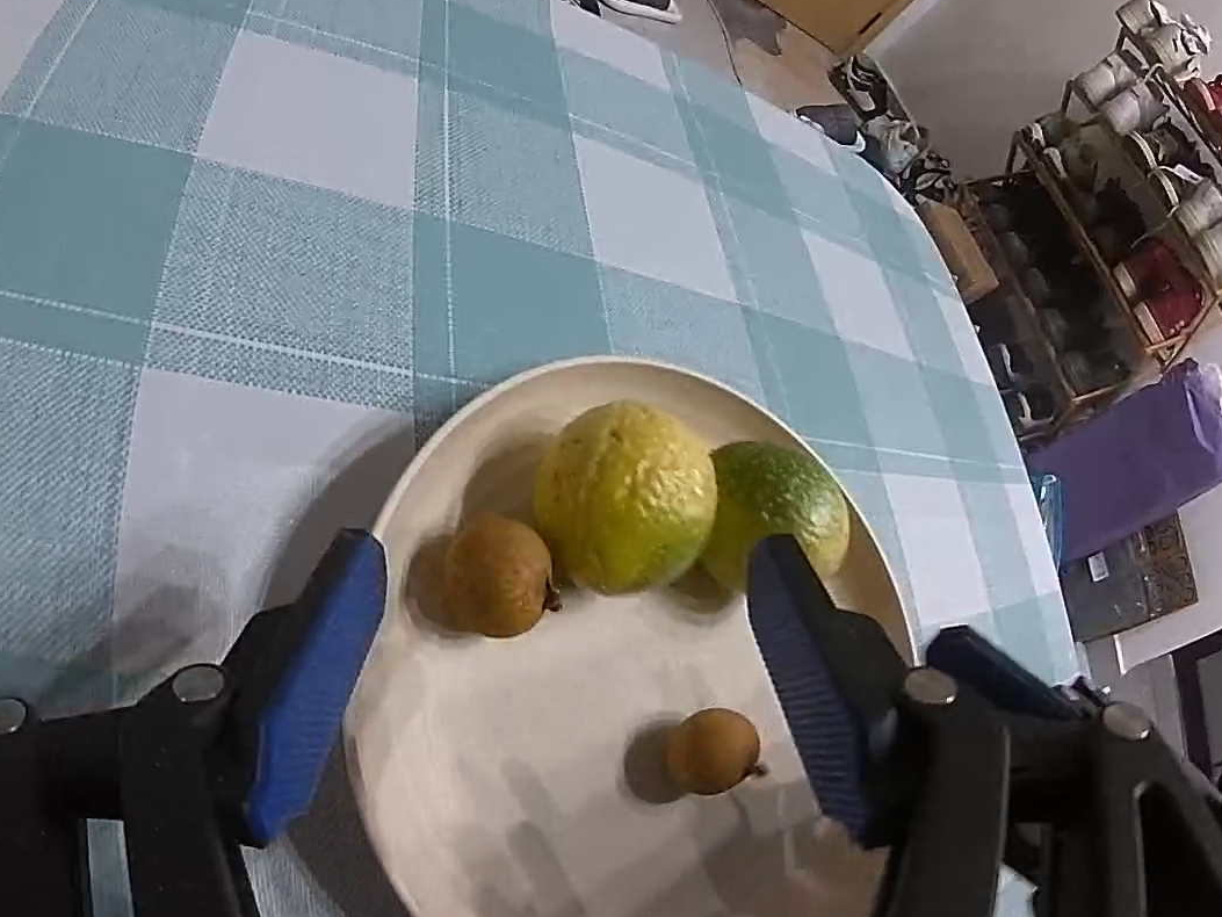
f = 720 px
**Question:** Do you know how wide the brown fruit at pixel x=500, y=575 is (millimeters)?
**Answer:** roughly 25mm

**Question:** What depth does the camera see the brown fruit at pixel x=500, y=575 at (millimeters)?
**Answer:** About 154mm from the camera.

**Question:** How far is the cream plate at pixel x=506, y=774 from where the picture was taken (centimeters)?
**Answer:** Roughly 15.3cm.

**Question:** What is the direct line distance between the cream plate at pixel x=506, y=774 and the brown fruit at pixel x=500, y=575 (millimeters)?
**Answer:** They're about 53mm apart.

